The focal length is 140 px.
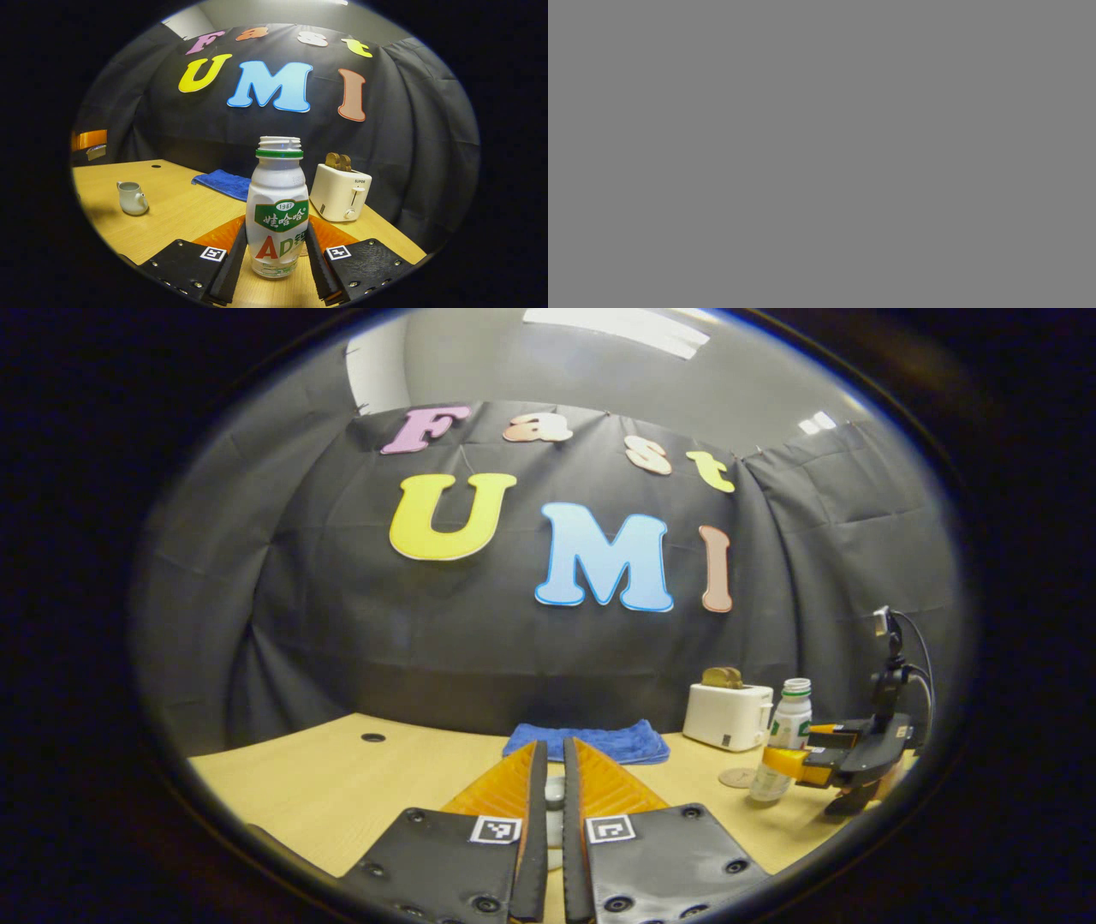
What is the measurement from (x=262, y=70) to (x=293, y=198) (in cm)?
61.8

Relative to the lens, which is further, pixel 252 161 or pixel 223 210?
pixel 252 161

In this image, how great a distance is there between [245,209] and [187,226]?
18.0 cm

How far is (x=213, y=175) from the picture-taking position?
1.675 feet

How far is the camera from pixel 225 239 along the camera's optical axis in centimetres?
8.5

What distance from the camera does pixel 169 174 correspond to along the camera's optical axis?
1.558ft

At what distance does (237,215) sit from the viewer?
315mm

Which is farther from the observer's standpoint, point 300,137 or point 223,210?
point 300,137

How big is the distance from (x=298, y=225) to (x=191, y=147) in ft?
2.090

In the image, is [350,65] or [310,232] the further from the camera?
[350,65]

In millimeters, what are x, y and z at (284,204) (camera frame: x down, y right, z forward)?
(38, 6, 91)

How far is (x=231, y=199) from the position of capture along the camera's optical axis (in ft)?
1.303

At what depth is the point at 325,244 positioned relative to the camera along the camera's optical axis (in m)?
0.077

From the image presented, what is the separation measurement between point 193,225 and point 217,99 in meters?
0.545

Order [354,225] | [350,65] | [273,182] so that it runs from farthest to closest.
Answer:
[350,65], [354,225], [273,182]

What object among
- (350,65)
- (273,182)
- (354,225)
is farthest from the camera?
(350,65)

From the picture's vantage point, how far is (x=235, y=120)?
0.517 metres

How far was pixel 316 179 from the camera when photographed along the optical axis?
449mm

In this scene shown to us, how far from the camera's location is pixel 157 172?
1.469 ft

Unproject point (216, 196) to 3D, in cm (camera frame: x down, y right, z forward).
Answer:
(14.3, -18.7, 39.7)

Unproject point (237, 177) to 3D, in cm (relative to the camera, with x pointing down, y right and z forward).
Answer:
(9.3, -15.4, 55.0)

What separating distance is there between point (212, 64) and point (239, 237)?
0.821 m

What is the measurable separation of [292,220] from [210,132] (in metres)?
0.560
